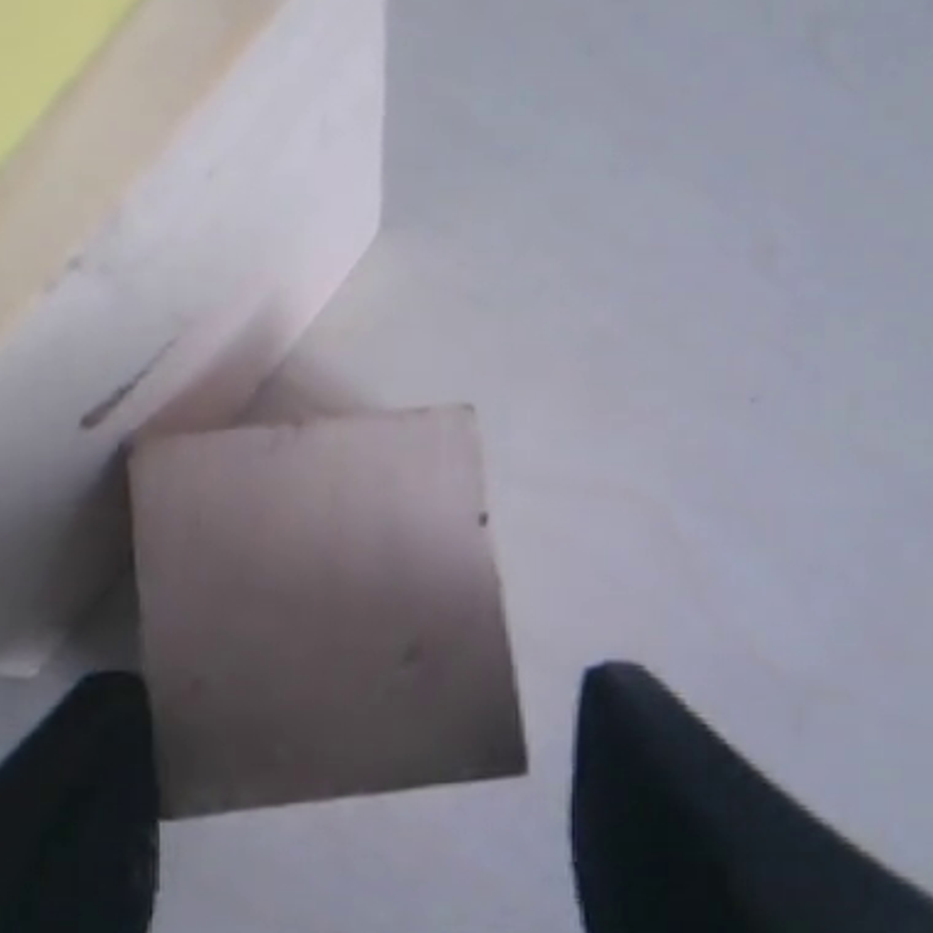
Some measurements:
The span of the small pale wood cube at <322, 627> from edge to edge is 37 millimeters.
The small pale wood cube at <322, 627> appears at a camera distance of 126 millimeters.
